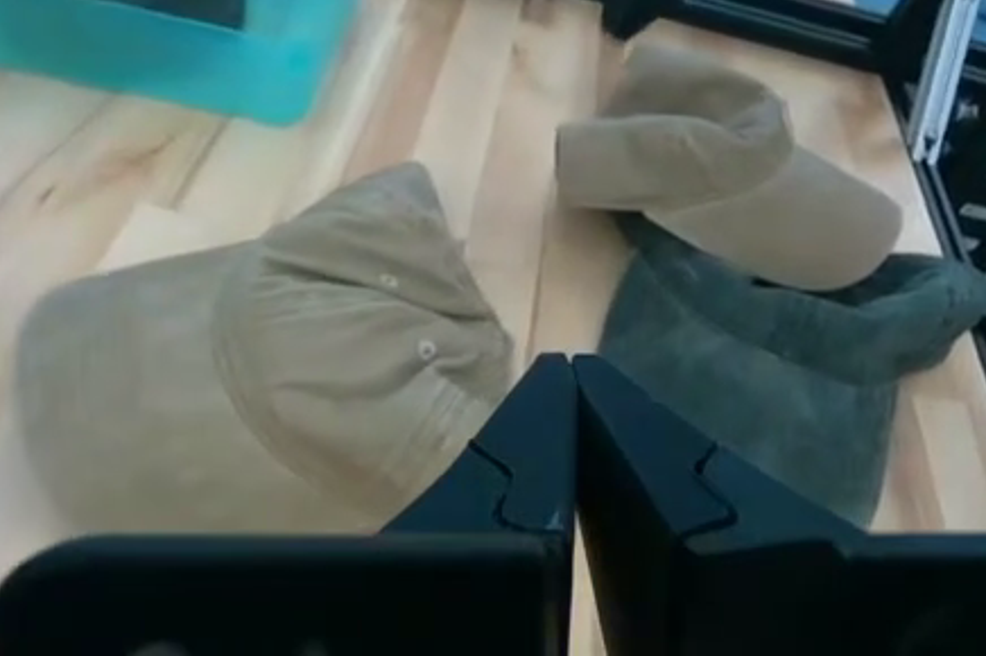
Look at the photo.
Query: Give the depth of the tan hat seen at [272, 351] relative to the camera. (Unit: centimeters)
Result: I'd say 29.2 centimeters.
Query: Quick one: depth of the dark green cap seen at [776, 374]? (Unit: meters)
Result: It's roughly 0.351 meters from the lens.
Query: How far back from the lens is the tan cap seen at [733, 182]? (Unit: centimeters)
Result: The depth is 40.0 centimeters.
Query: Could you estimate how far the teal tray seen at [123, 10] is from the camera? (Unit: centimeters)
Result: Roughly 39.1 centimeters from the viewpoint.
